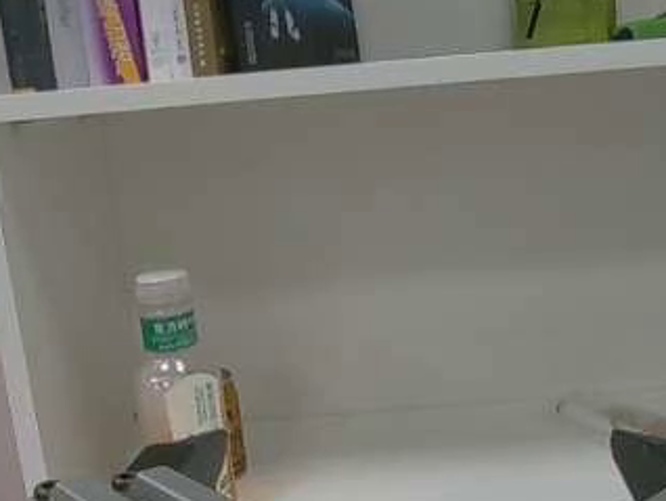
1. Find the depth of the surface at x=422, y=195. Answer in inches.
About 32.0 in
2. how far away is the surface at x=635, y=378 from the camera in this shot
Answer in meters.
About 0.833 m
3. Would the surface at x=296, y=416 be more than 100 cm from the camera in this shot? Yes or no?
No
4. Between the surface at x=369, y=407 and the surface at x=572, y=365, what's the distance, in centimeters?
About 21.3 cm
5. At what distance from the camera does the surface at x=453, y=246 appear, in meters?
About 0.820 m
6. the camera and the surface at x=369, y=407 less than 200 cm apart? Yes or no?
Yes
